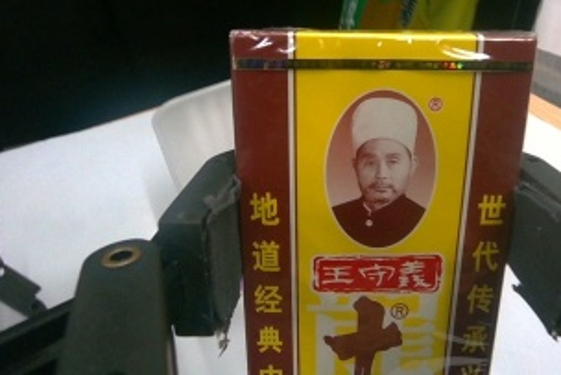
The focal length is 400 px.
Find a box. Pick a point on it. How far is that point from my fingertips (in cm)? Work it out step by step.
Where the fingertips would meet: pixel (366, 176), depth ≈ 11.2 cm
Box: pixel (381, 120), depth ≈ 7.9 cm
Forward = object depth − fingertip depth = 7.9 − 11.2 = -3.3 cm
Right of the fingertips ≈ 0.0 cm
Down from the fingertips ≈ -1.3 cm
Total distance = √(forward² + right² + down²) = √((-3.3)² + 0.0² + (-1.3)²) = 3.5 cm
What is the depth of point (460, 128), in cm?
8.0
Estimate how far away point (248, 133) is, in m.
0.080
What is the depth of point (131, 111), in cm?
121.3
